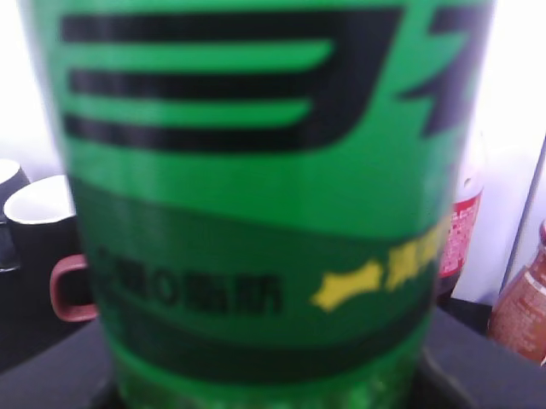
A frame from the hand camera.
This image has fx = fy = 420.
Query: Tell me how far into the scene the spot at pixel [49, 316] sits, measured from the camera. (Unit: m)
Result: 0.417 metres or so.
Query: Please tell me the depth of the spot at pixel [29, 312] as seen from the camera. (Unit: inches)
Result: 16.8 inches, roughly.
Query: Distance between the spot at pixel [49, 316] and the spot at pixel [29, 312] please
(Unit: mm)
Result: About 27 millimetres apart.
